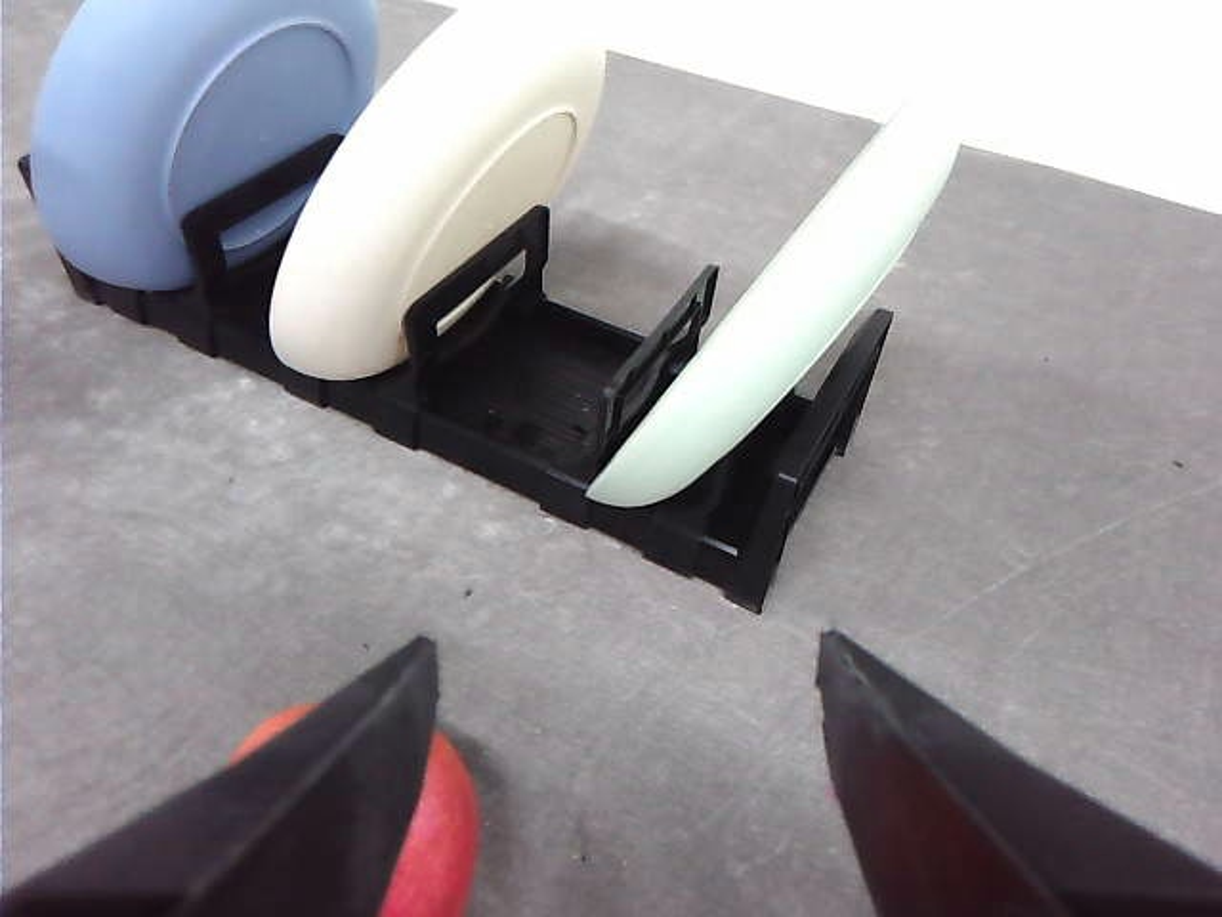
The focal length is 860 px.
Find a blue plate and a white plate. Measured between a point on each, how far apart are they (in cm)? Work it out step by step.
Blue plate: pixel (172, 100), depth: about 34.0 cm
White plate: pixel (821, 277), depth: about 24.1 cm
Gap across the image: about 24.9 cm
Depth gap = 34.0 - 24.1 = 9.9 cm
Total distance = sqrt(gap across the image^2 + depth gap^2) = sqrt(24.9^2 + 9.9^2) = 26.8 cm
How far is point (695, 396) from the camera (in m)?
0.25
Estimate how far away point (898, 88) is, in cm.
66.0
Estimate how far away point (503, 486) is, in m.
0.39
